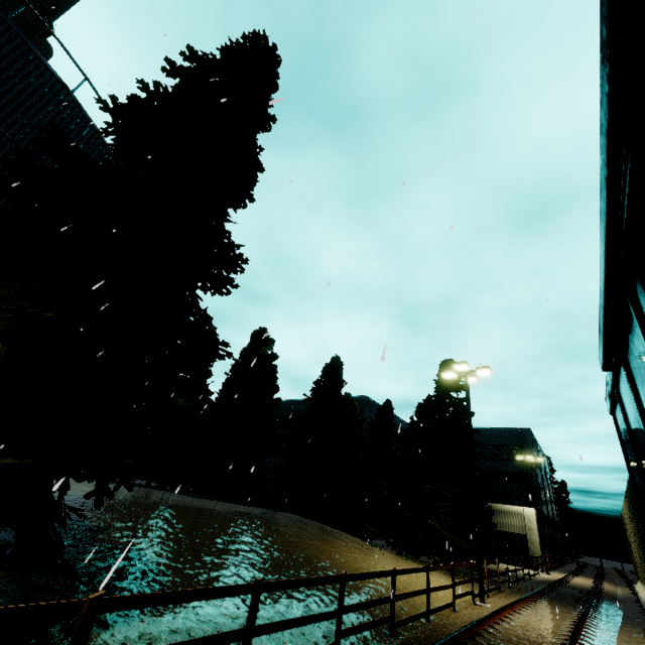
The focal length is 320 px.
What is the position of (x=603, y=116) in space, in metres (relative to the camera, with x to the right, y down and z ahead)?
(1.65, -1.21, 1.90)

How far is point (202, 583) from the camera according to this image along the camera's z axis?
7.17 metres

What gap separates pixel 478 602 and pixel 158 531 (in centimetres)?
1271

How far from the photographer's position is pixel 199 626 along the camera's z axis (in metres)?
5.40

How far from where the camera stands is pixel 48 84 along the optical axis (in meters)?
10.6

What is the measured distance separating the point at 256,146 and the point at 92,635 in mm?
12573

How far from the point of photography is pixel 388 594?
10.5 metres

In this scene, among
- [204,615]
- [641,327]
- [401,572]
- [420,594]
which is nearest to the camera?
[641,327]

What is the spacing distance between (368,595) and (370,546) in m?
11.3

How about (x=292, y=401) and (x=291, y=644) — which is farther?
(x=292, y=401)

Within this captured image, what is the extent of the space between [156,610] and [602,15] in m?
8.67

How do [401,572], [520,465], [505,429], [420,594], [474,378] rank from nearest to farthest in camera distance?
[401,572], [420,594], [474,378], [520,465], [505,429]

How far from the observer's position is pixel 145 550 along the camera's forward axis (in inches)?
320

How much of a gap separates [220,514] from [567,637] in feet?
43.8

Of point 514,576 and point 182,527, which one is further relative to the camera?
point 514,576

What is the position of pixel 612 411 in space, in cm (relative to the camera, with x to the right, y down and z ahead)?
(498, 153, 555)

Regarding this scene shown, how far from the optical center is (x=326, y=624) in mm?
7305

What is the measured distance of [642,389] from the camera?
3273mm

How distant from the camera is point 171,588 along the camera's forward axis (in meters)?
6.54

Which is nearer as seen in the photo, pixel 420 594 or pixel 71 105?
pixel 420 594

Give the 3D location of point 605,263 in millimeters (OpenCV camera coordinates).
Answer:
(2407, -502, 2746)

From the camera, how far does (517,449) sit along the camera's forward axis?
43.0 m

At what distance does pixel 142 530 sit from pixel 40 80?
14.5 m
